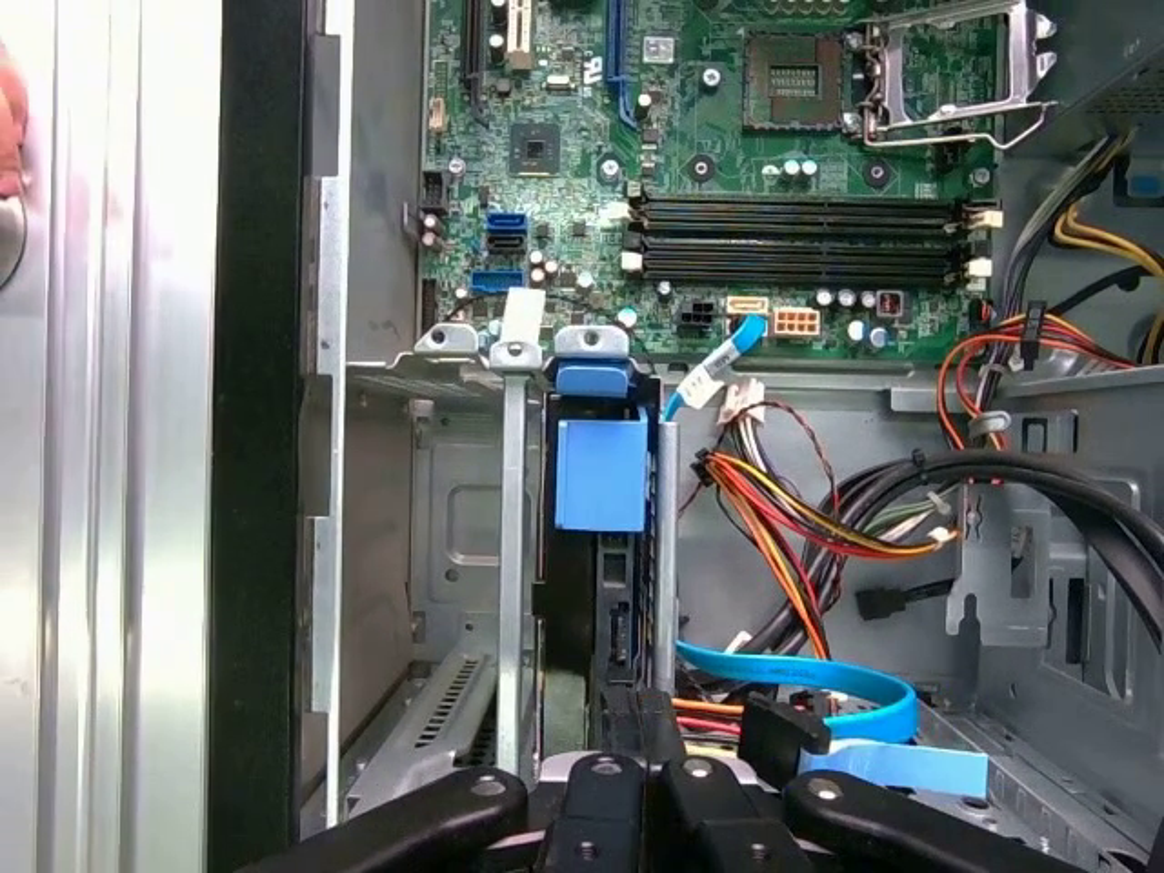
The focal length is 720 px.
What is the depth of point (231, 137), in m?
0.157
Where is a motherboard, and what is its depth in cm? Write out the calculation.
Pixel: (657, 162)
Endpoints: (422, 180), (993, 180)
Apparent size = 993 - 422 = 571 px
Physical size ≈ 24.6 cm
Distance from the camera = focal length * physical size / apparent size = 720 * 24.6 / 571 = 31.0 cm
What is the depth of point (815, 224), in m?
0.306
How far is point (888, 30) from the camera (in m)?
0.305
